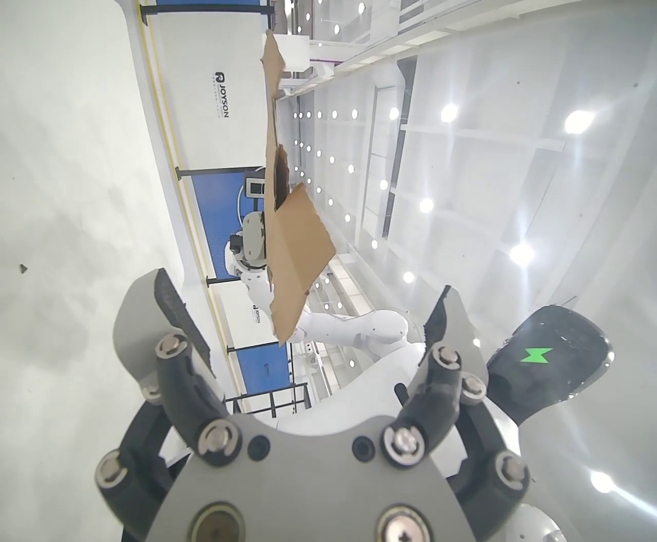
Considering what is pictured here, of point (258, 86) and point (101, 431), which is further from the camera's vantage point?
point (258, 86)

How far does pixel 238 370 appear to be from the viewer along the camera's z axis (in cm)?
459.7

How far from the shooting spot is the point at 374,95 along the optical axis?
5.432m

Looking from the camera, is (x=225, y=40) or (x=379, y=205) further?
(x=379, y=205)

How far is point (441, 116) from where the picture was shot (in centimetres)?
421.2

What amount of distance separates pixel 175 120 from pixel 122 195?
2826mm

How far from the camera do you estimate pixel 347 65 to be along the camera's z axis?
5.152m

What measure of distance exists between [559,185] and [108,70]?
4.575 meters

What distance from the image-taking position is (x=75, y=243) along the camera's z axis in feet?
0.880

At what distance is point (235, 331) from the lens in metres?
4.365

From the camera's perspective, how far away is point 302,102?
24.027ft

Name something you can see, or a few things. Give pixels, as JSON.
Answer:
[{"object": "carton", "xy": [293, 247]}]

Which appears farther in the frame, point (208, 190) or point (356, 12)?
point (356, 12)

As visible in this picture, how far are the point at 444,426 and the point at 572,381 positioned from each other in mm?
609

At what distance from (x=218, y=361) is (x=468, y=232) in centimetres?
463.6

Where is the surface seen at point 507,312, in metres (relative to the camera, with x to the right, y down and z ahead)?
(3.187, 0.599, 3.908)

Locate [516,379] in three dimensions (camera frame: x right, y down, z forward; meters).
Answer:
(0.426, 0.218, 0.492)

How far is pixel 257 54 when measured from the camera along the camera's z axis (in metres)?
2.301
